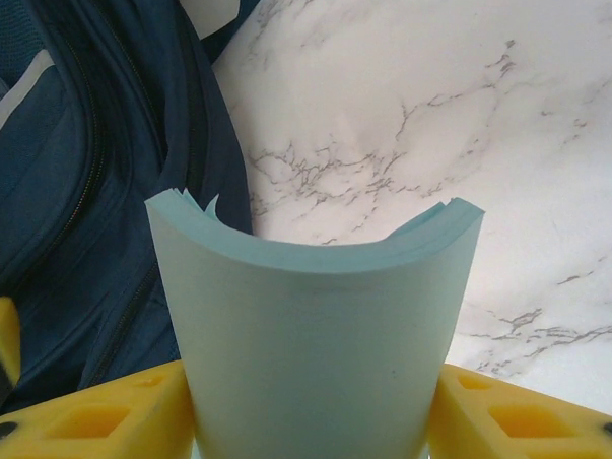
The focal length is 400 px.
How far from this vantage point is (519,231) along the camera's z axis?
0.183 metres

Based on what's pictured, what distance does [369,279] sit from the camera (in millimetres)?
60

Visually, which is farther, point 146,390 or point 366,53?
point 366,53

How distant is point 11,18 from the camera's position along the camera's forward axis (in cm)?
18.4

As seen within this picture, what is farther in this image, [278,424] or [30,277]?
[30,277]

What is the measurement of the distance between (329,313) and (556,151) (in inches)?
6.44

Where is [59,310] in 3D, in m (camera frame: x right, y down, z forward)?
(-0.134, 0.044, 0.217)

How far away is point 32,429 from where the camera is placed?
6.3cm

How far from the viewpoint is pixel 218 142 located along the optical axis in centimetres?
20.9

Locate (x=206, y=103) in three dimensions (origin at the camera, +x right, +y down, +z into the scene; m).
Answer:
(-0.051, -0.065, 0.205)

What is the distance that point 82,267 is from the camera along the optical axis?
20.8 centimetres

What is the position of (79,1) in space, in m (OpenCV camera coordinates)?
(-0.101, -0.101, 0.177)

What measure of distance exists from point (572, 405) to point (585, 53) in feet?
0.536

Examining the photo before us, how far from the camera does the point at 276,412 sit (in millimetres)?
70

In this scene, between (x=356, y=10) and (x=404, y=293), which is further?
(x=356, y=10)

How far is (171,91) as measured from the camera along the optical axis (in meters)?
0.184

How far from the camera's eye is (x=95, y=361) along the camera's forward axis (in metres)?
0.197

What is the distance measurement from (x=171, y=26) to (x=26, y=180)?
0.327 ft

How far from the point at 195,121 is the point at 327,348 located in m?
0.156

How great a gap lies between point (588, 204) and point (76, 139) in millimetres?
226

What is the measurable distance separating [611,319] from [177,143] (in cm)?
20.5
